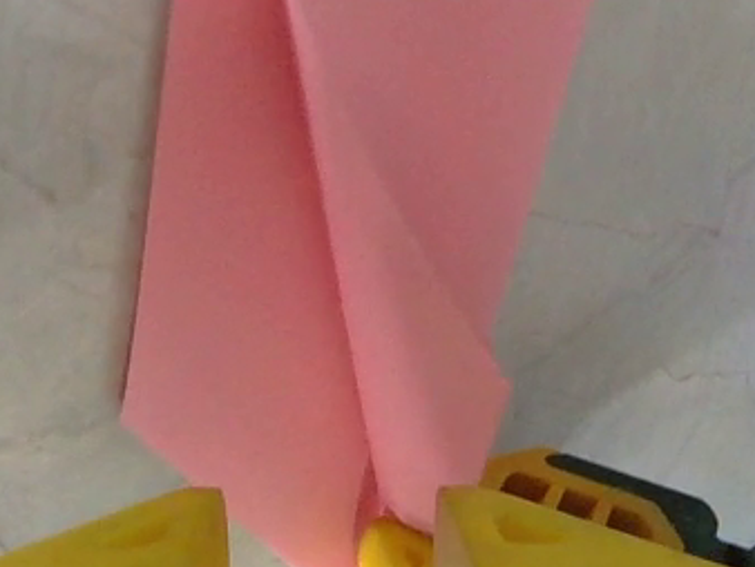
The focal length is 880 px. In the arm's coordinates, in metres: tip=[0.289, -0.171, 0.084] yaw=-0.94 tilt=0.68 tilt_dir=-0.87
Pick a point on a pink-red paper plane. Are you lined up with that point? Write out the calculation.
Pink-red paper plane: pixel (400, 43)
Where the gripper would land if it went straight down: (65, 296)
Error right in the image ≈ 0.069 m
Error up in the image ≈ 0.030 m
Image right, in the arm's axes = (cos(yaw), sin(yaw)) = (cos(-0.94), sin(-0.94)) = (0.590, -0.808)
Image up, in the arm's axes = (-sin(yaw), cos(yaw)) = (0.808, 0.590)
Move = error right × image right + error up × image up = 0.069 × (0.590, -0.808) + 0.030 × (0.808, 0.590) = (0.065, -0.038) m
New position = tip + move = (0.289, -0.171) + (0.065, -0.038) = (0.354, -0.209) m
Length of the move = √(0.065² + (-0.038)²) = 0.075 m
Lined up (within 0.02 m)? 0.075 ≥ 0.02, so no
